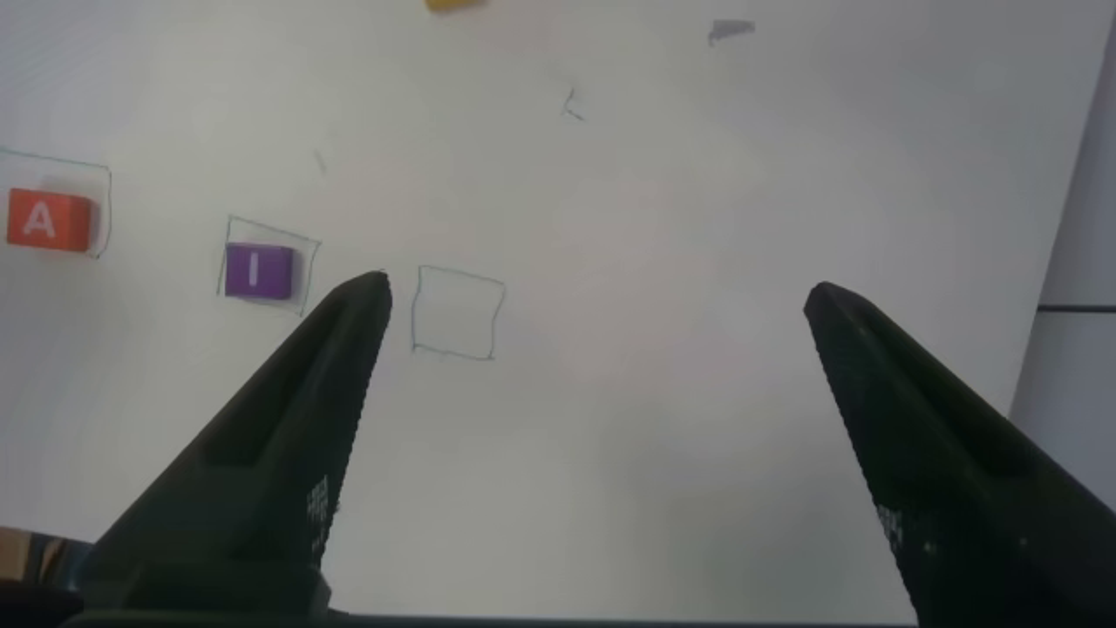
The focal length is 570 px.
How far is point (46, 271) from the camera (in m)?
0.31
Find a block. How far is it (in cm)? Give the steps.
Pixel: (47, 217)
Edge pixels: (46, 246), (52, 194)
Size in the image = sqrt((52 - 46)^2 + (246 - 194)^2) = 52 px
Real size ≈ 2.8 cm
Distance from the camera = focal length * real size / size in the image = 570 * 2.8 / 52 = 30.7 cm
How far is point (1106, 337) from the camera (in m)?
0.34
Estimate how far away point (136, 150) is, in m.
0.31
